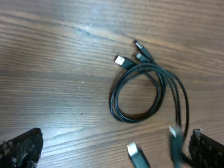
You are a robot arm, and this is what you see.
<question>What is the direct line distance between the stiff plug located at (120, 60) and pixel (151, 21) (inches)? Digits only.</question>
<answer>3.3</answer>
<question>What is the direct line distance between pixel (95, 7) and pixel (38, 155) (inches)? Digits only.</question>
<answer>7.7</answer>
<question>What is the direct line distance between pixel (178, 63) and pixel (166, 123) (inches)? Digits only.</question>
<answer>5.2</answer>
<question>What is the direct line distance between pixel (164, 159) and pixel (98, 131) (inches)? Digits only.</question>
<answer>7.5</answer>
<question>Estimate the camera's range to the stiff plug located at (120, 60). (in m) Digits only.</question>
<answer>0.243</answer>
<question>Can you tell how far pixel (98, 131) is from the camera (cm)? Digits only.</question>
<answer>27.3</answer>
